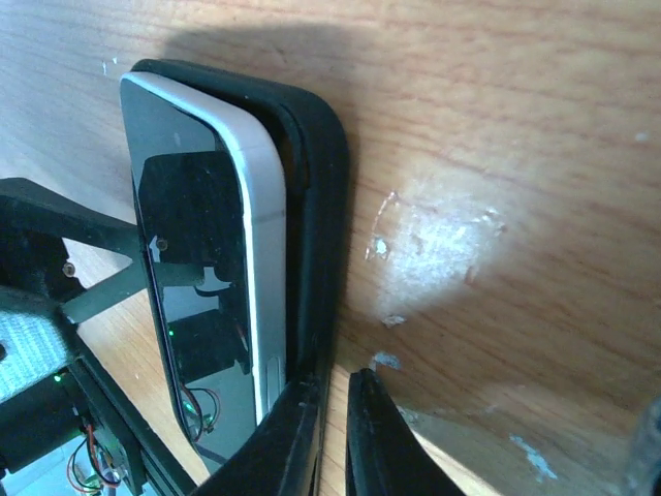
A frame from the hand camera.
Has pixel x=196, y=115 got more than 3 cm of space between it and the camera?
yep

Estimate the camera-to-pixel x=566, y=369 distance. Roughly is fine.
approximately 6 cm

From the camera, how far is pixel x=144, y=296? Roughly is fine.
approximately 19 cm

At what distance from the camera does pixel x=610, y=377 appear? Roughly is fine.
approximately 6 cm

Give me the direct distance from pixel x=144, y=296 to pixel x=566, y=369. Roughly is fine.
approximately 17 cm

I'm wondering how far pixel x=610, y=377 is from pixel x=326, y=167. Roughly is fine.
approximately 5 cm

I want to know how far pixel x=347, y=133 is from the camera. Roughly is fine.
approximately 8 cm

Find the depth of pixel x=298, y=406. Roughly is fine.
approximately 7 cm

